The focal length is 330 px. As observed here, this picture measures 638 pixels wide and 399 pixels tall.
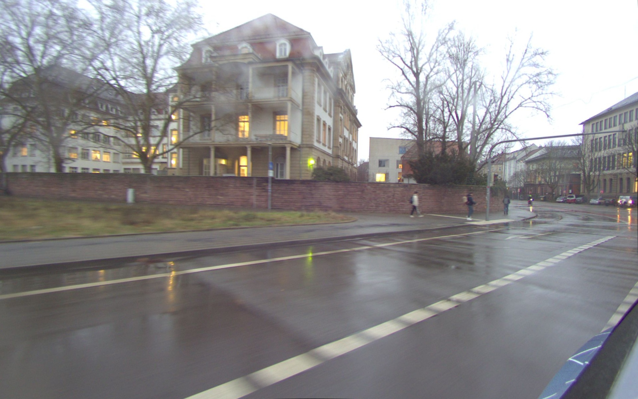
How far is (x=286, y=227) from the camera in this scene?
42.8ft

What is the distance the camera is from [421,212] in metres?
25.9

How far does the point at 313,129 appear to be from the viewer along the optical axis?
1442 inches

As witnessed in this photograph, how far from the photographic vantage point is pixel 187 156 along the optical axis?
132 feet

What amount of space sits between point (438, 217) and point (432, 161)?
6.51 metres

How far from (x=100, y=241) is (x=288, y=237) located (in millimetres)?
5285

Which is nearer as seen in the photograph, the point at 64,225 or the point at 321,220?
the point at 64,225

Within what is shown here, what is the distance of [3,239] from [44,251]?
6.17ft

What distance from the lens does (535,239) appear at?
12.2 m

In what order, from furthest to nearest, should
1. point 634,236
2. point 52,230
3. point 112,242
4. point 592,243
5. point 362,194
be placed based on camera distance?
point 362,194 > point 634,236 > point 592,243 > point 52,230 > point 112,242

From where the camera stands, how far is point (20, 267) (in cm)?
628

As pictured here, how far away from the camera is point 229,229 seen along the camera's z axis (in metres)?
11.9

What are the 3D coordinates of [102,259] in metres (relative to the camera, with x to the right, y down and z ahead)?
(-4.56, 1.33, 7.09)

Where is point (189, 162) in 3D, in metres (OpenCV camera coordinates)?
(-15.27, -3.90, 40.33)

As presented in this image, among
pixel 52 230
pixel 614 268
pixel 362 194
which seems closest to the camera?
pixel 614 268

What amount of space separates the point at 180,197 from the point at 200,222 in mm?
14404

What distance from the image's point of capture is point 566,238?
12.8 metres

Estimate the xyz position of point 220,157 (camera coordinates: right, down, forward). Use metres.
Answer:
(-10.61, -4.16, 36.97)

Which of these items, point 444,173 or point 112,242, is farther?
point 444,173

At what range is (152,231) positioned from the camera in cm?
1056

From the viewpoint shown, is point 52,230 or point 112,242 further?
point 52,230

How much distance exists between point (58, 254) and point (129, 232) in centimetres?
309

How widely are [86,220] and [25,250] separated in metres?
4.57
